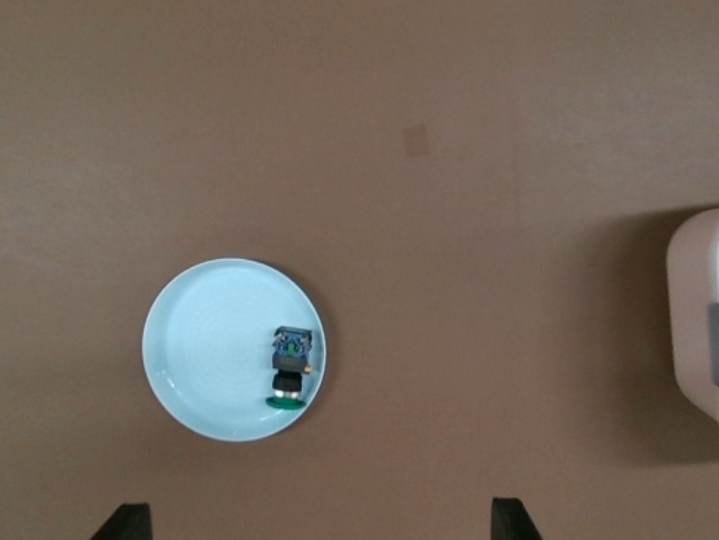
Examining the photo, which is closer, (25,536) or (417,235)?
(417,235)

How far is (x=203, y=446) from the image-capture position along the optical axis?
1.945 feet

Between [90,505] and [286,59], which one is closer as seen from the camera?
[286,59]

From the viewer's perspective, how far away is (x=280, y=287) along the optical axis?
1.881 feet

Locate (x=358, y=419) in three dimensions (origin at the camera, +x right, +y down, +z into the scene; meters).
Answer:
(-0.001, 0.154, 0.583)

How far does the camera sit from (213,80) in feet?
1.867

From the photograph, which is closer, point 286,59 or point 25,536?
point 286,59

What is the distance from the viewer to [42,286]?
0.590m

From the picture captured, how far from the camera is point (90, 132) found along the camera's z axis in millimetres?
578

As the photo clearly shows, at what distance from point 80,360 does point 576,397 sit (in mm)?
512

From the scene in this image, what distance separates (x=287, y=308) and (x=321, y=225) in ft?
0.294

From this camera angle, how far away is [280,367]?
55.1cm

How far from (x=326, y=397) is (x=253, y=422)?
0.079 m

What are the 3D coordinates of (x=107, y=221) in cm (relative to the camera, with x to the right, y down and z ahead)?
(-25.6, -4.9, 58.3)

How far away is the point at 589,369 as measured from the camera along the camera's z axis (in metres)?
0.569

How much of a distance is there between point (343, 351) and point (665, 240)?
0.334 m

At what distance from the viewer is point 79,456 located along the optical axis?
60.0 cm

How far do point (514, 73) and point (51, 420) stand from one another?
59.1cm

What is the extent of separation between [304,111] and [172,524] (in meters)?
0.452

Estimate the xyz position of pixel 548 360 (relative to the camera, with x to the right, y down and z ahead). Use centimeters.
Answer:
(18.9, 9.1, 57.0)

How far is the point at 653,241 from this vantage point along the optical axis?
1.831ft
